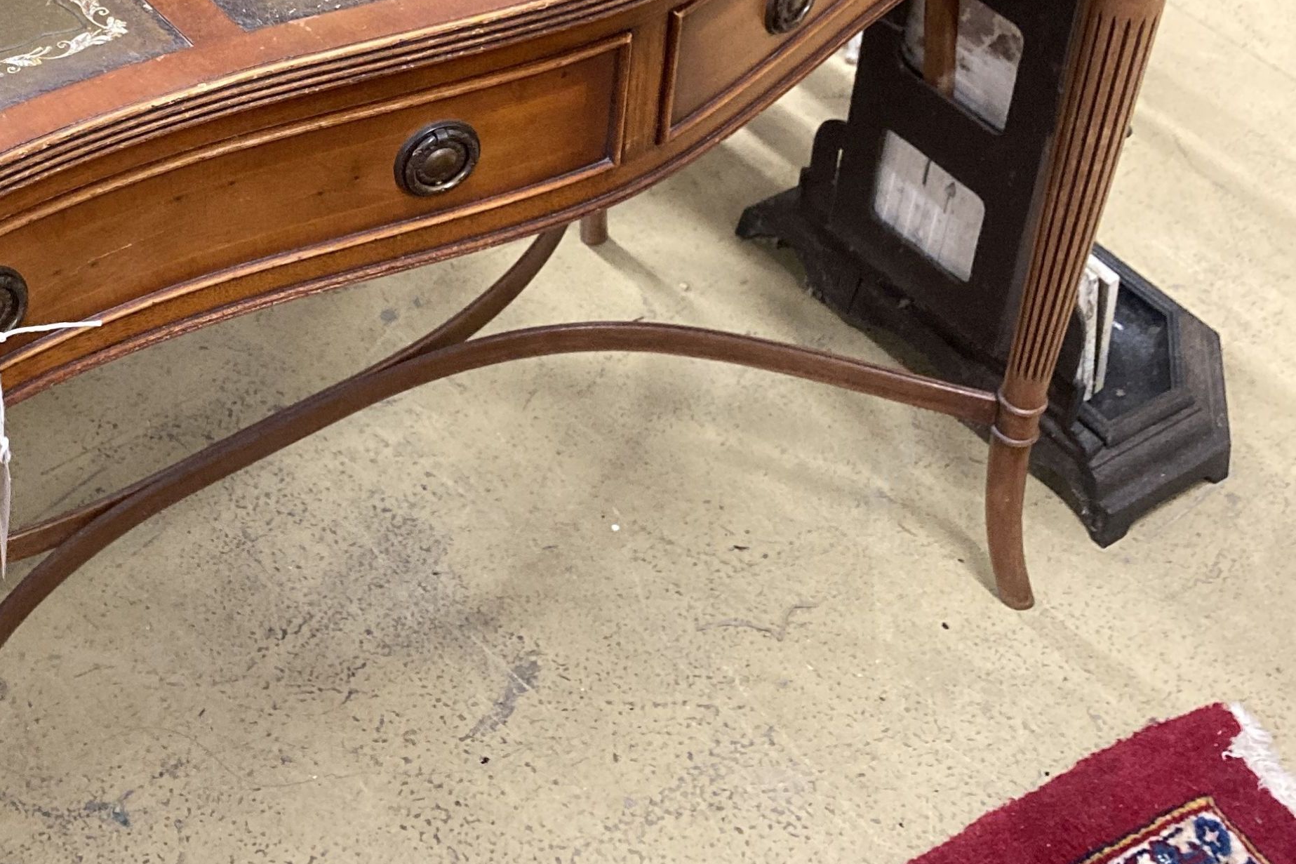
- From the camera's point of view, which is nearer: the surface at column 910, row 462 or the desk drawer @ column 211, row 234?
- The desk drawer @ column 211, row 234.
- depth check: the surface at column 639, row 781 vs the string tie on tag @ column 3, row 412, which is farther
- The surface at column 639, row 781.
- Distance of the surface at column 673, row 246 from the lens?
- 3.06 metres.
- How far off is the surface at column 1265, row 374 from whoever took this picture?
- 2.86 metres.
- Tell me the distance between the desk drawer @ column 211, row 234 and the string tie on tag @ column 3, row 412.
- 0.16 metres.
